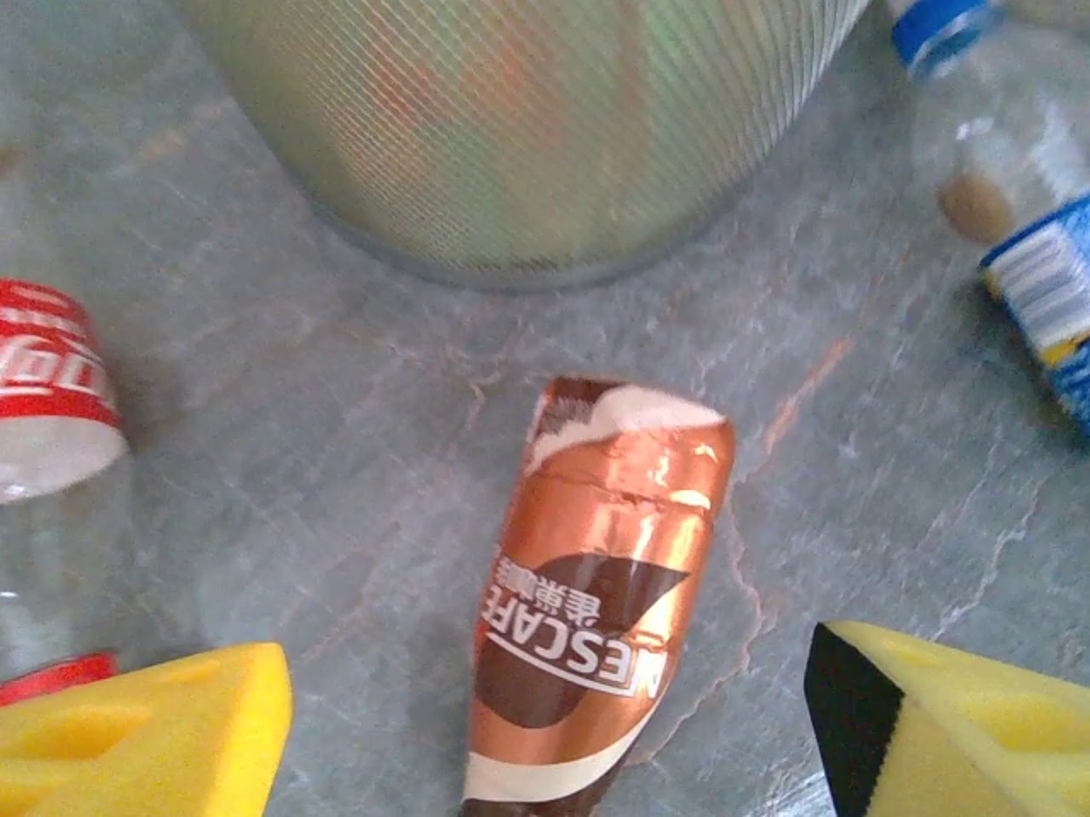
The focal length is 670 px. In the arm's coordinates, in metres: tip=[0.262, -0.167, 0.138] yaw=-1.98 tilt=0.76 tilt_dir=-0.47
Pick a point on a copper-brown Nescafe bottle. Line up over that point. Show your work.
Copper-brown Nescafe bottle: at (596, 596)
Going straight down, the gripper lands at: (532, 641)
Offset right in the picture ≈ 0.015 m
Offset up in the picture ≈ 0.010 m
Picture right, in the arm's axes = (cos(yaw), sin(yaw)) = (cos(-1.98), sin(-1.98)) = (-0.398, -0.917)
Picture up, in the arm's axes = (-sin(yaw), cos(yaw)) = (0.917, -0.398)
Move = offset right × picture right + offset up × picture up = 0.015 × (-0.398, -0.917) + 0.010 × (0.917, -0.398) = (0.003, -0.018) m
Goal = tip + move = (0.262, -0.167) + (0.003, -0.018) = (0.265, -0.185) m
Distance to move = √(0.003² + (-0.018)²) = 0.018 m
Lined up before the move (within 0.02 m)? 0.018 < 0.02, so yes
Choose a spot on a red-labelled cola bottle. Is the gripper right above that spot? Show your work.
Red-labelled cola bottle: at (51, 426)
Going straight down, the gripper lands at: (532, 641)
Offset right in the picture ≈ -0.134 m
Offset up in the picture ≈ 0.057 m
Picture right, in the arm's axes = (cos(yaw), sin(yaw)) = (cos(-1.98), sin(-1.98)) = (-0.398, -0.917)
Picture up, in the arm's axes = (-sin(yaw), cos(yaw)) = (0.917, -0.398)
Move = offset right × picture right + offset up × picture up = -0.134 × (-0.398, -0.917) + 0.057 × (0.917, -0.398) = (0.106, 0.100) m
Goal = tip + move = (0.262, -0.167) + (0.106, 0.100) = (0.368, -0.067) m
Distance to move = √(0.106² + 0.100²) = 0.146 m
Lined up (within 0.02 m)? 0.146 ≥ 0.02, so no
